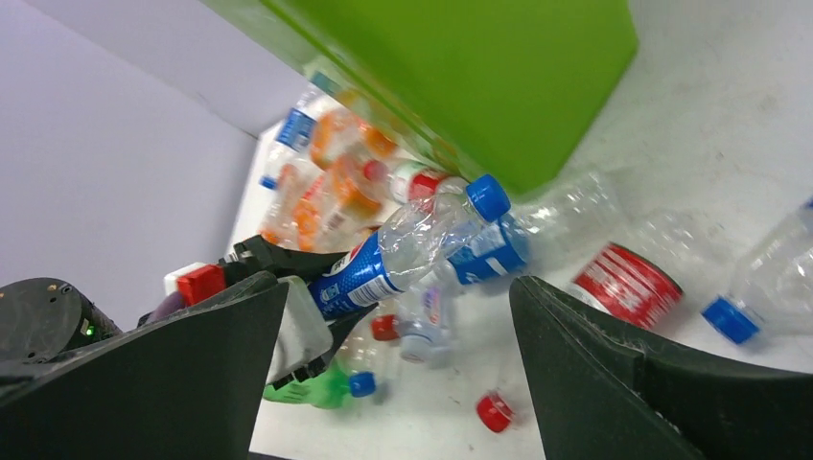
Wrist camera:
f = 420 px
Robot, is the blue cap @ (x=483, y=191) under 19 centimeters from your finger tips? yes
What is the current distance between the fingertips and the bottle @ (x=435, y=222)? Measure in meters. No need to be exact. 0.11
